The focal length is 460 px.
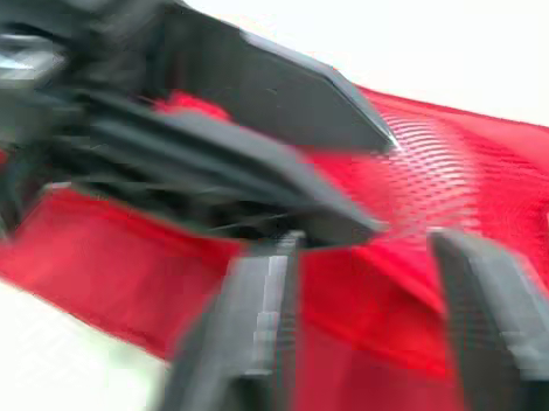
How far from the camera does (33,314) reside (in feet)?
0.511

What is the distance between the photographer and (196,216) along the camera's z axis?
11.2 cm

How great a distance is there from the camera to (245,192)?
0.333 ft

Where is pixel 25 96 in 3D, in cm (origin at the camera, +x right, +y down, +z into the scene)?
(-5.1, -2.3, 9.9)

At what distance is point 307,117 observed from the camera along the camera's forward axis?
0.134 meters

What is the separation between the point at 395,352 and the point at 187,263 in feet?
0.256

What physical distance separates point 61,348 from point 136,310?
2.5 centimetres

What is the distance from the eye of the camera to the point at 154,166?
0.338 ft

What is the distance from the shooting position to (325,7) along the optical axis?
0.317 meters

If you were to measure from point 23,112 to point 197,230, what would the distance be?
45 millimetres

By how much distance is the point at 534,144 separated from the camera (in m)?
0.190

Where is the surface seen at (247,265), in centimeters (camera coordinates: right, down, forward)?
(-0.5, 1.0, 7.7)

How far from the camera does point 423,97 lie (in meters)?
0.249

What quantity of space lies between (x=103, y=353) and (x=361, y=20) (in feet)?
0.858

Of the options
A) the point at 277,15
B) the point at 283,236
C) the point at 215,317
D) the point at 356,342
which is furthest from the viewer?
the point at 277,15

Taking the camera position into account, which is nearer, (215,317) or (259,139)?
(215,317)

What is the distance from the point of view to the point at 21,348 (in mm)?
148

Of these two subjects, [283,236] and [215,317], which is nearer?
[215,317]

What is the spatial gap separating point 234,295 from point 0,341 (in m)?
0.117

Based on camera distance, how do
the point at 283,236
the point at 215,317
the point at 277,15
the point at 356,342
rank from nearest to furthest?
the point at 215,317
the point at 283,236
the point at 356,342
the point at 277,15

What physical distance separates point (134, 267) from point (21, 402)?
5.2cm

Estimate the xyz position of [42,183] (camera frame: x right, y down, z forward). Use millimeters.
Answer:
(-55, -5, 113)

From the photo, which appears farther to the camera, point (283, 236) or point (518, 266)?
point (283, 236)
